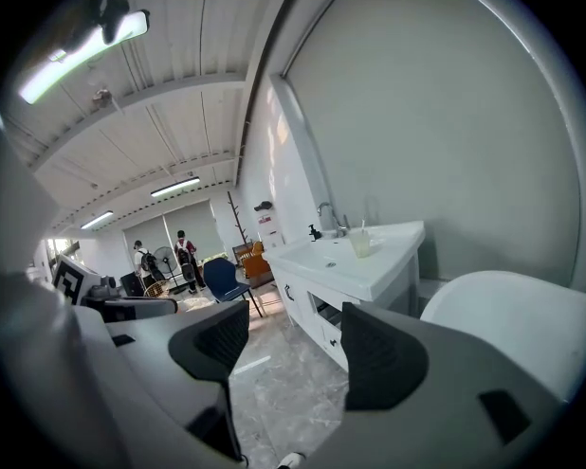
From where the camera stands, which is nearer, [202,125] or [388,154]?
[388,154]

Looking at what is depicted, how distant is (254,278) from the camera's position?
186.6 cm

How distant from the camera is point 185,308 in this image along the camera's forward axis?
6.174ft

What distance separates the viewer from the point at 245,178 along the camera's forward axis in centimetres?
339.8

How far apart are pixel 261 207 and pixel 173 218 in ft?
10.838

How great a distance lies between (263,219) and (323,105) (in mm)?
1624

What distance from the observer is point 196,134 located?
1895 mm

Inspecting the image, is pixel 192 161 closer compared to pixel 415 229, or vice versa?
pixel 415 229

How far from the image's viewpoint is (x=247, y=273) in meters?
2.578

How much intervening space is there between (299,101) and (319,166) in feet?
2.345

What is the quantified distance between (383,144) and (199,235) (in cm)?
452.5

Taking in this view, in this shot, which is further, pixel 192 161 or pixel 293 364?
pixel 192 161

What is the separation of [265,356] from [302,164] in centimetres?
166.9

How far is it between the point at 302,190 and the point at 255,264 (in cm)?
176.9

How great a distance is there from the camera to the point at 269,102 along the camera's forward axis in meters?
1.235

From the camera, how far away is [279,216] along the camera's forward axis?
2054 millimetres

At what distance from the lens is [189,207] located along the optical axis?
3.643 m

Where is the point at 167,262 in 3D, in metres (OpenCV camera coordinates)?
(-3.776, 0.866, 3.479)

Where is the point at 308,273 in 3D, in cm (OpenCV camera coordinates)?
(6.3, 15.8, 56.8)

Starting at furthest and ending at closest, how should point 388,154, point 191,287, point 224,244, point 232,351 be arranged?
point 224,244, point 191,287, point 388,154, point 232,351

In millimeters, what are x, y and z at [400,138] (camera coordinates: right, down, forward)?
(570, -508, 563)

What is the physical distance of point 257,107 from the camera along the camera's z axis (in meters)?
1.536

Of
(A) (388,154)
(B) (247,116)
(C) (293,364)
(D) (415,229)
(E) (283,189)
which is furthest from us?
(B) (247,116)
